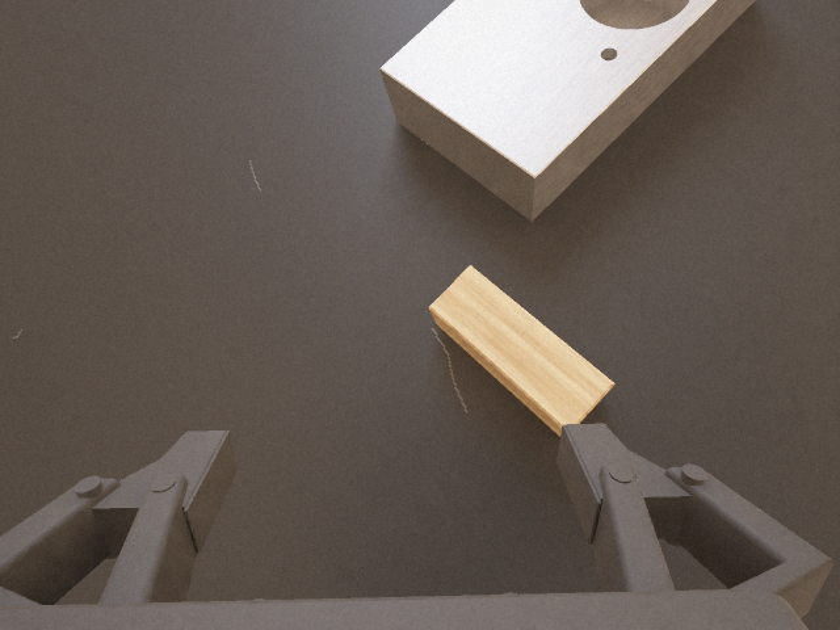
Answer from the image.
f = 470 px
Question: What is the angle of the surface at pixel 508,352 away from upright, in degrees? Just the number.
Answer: 90

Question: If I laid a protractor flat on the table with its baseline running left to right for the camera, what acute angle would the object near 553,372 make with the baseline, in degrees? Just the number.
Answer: 45

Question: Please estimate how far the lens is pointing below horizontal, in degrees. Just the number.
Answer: 69

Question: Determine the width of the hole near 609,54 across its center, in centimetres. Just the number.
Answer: 0.6

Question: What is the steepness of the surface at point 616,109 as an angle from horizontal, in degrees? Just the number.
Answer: 89

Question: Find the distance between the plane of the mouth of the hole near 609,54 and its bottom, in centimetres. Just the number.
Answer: 0.4

